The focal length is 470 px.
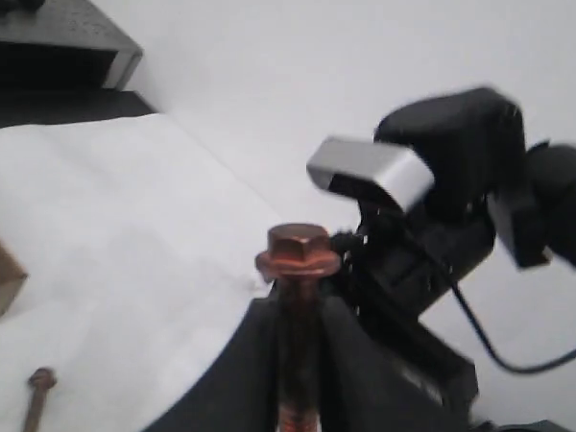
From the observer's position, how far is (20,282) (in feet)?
1.224

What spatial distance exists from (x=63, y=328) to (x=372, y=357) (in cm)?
38.6

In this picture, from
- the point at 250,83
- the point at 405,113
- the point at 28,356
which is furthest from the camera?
the point at 250,83

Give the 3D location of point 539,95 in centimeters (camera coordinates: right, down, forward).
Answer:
(27.8, -13.4, 52.4)

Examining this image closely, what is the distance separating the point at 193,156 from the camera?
0.774 meters

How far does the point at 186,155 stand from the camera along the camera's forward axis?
30.04 inches

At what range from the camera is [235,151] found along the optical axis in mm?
725

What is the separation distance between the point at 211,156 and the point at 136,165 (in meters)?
0.153

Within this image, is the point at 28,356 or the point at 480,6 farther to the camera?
the point at 480,6

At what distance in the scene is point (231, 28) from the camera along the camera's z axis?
0.681m

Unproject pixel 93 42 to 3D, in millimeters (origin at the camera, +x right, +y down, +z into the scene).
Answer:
(-290, -259, 707)

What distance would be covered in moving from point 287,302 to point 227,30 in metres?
0.657

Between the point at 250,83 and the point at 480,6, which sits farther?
the point at 250,83

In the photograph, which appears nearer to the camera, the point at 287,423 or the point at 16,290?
the point at 287,423

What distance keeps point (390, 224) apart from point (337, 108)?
15.43 inches

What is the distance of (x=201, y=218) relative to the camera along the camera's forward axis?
65.5 centimetres

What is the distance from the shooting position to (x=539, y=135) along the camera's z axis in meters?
0.534

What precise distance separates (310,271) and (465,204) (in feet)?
0.616

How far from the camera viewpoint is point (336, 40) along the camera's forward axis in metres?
0.613

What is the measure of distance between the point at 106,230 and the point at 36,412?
220mm

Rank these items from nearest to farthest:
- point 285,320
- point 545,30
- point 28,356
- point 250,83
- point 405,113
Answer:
point 285,320, point 405,113, point 28,356, point 545,30, point 250,83

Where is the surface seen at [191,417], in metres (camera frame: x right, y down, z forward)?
(-0.014, 0.029, 0.070)

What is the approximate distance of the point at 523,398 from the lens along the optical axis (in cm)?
65.6
